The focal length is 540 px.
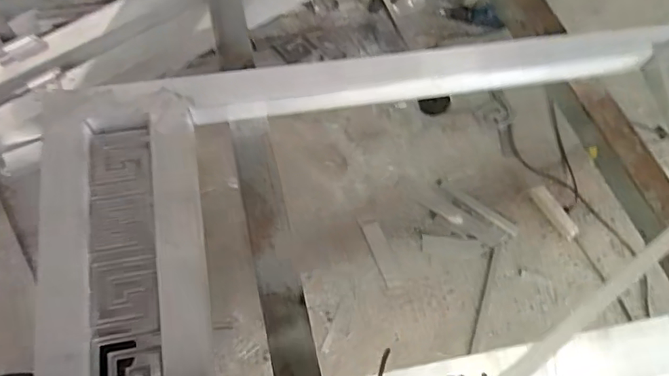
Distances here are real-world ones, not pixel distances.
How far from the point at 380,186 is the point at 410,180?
0.096 metres

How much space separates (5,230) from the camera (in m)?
1.467

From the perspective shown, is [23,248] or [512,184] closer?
[23,248]

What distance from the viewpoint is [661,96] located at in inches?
45.71

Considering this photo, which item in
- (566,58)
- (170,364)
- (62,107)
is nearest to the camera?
(170,364)

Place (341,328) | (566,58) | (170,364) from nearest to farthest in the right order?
(170,364), (566,58), (341,328)

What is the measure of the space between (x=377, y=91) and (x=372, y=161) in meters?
0.470

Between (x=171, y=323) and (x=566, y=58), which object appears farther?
(x=566, y=58)

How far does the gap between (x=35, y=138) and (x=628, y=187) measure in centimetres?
150.3

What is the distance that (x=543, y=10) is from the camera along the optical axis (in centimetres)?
139.3

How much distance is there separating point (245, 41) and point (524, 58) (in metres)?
0.617

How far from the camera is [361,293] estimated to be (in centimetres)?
145.3

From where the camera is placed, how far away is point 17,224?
1473mm

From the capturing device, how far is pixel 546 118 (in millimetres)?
1670

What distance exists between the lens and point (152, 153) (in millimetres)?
1017

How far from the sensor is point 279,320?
0.956m

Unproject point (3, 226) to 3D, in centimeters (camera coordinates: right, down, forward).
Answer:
(-89.3, 10.3, 147.2)

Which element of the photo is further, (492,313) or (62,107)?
(492,313)

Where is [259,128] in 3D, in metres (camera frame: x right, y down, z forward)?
(-0.153, -0.122, 1.101)

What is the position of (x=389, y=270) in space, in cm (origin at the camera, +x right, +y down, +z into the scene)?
(15.4, 22.8, 147.8)

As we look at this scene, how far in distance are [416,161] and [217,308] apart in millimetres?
709

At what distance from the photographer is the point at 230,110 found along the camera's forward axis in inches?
42.30

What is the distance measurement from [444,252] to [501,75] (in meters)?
0.569
